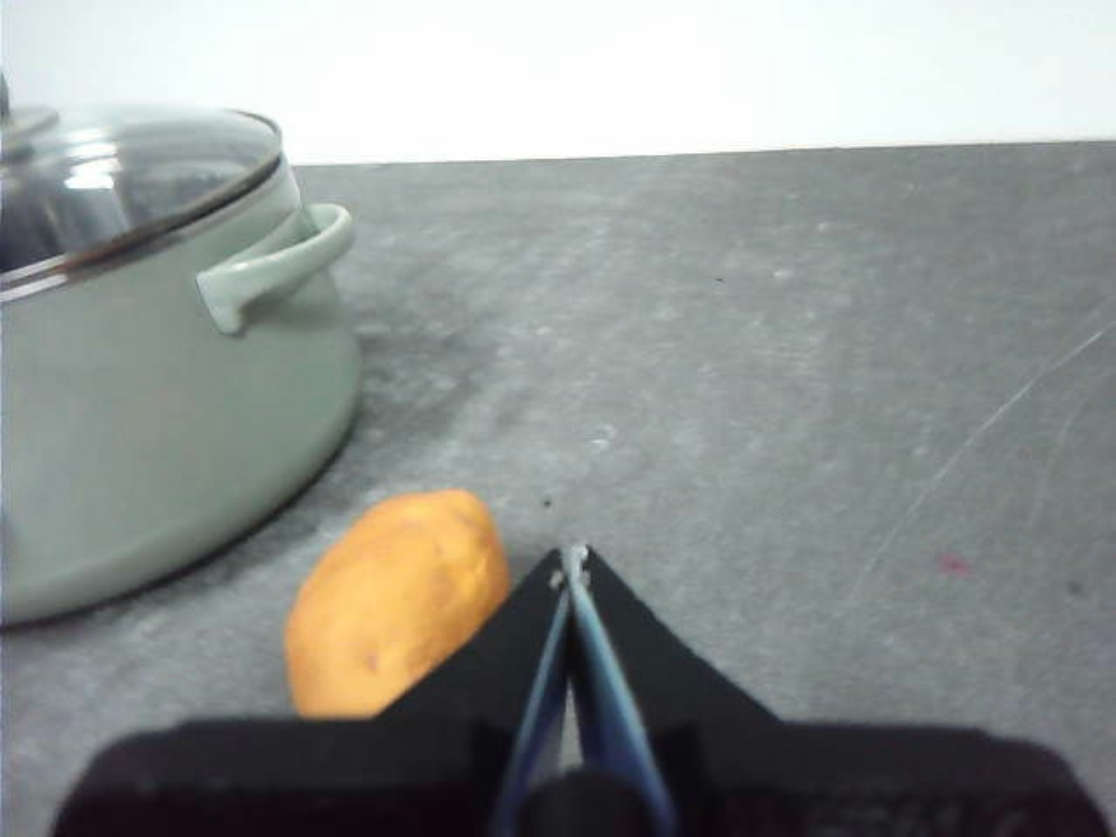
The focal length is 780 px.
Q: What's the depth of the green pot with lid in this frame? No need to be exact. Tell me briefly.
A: Estimated at 286 millimeters.
